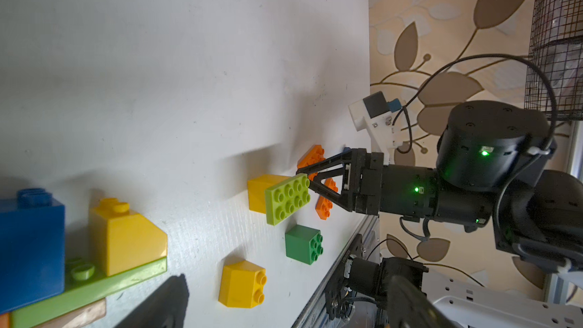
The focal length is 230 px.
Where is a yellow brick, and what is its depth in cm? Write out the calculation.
Location: (127, 241)
Edge pixels: (91, 243), (150, 222)
Size in pixels = √((150 - 91)² + (243 - 222)²) = 63 px
Actual size ≈ 3.4 cm
Distance = focal length × actual size / size in pixels = 230 × 3.4 / 63 = 12.4 cm
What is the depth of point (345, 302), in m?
0.455
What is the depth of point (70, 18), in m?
0.123
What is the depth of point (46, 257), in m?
0.097
